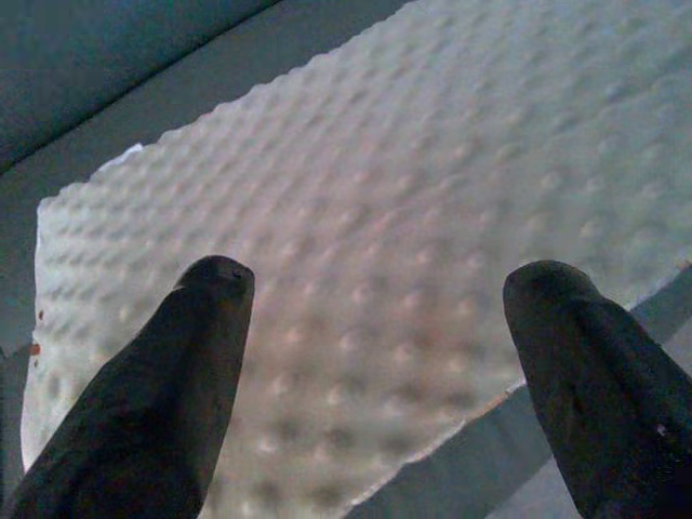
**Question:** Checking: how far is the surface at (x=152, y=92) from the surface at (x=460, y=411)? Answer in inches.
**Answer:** Looks like 16.1in.

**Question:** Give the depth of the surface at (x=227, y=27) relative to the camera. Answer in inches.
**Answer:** Looks like 18.3in.

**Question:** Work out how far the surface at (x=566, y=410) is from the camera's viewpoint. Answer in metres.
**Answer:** It's roughly 0.073m from the lens.

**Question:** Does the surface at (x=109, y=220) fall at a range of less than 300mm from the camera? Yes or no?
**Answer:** yes

